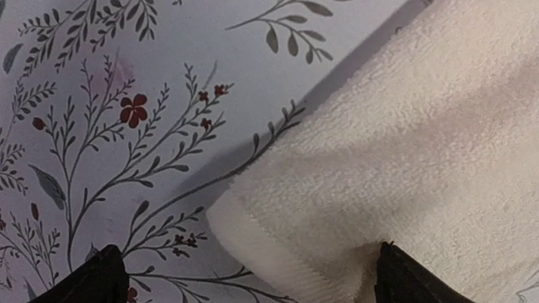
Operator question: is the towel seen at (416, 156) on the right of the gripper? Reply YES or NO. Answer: YES
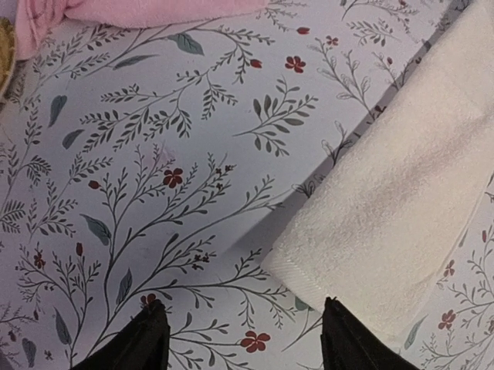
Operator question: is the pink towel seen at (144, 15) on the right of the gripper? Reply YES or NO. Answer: NO
